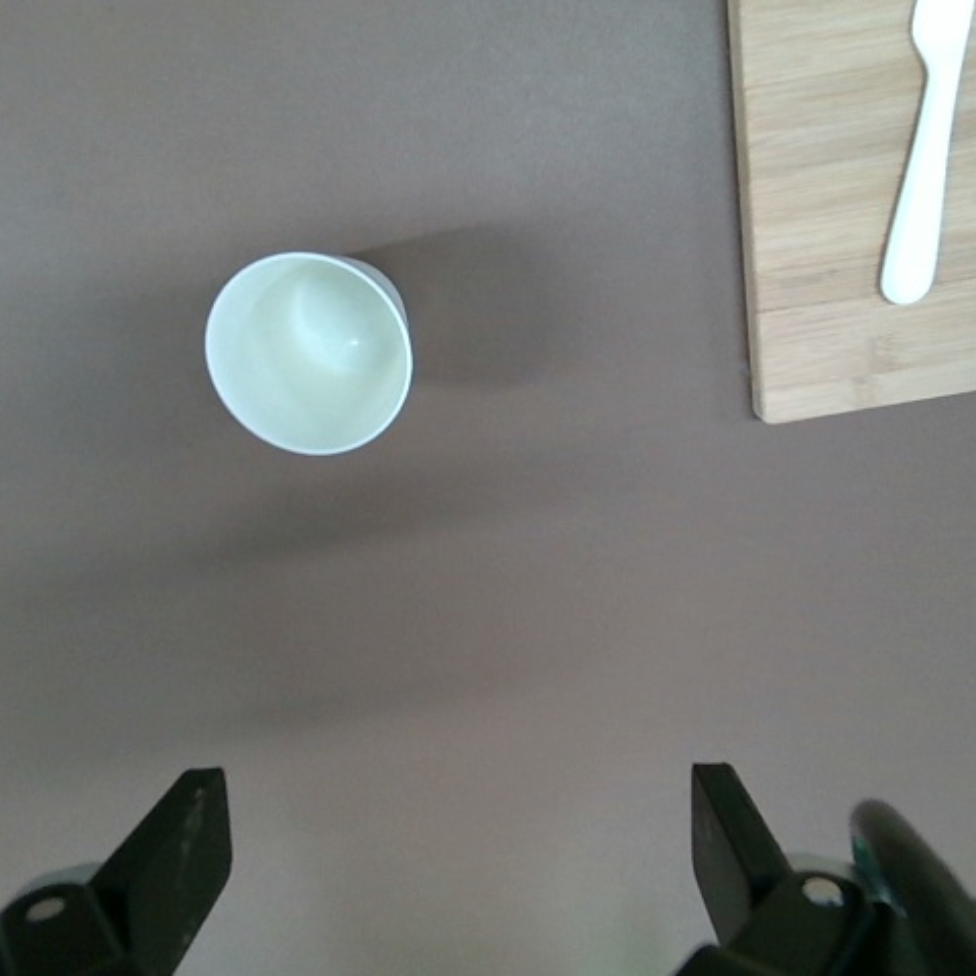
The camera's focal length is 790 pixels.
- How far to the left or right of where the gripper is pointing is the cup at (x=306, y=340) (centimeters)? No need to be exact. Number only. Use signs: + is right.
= -8
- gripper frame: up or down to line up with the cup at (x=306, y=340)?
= up
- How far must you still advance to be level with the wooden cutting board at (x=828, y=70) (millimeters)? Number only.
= 178
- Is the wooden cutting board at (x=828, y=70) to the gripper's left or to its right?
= right
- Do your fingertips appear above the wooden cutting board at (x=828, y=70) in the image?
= no
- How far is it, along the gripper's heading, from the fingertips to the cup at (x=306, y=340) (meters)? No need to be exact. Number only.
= 0.22
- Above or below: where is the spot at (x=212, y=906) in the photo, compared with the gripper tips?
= below
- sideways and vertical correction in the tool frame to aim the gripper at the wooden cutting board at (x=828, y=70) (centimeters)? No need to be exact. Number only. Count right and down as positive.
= 14, -21
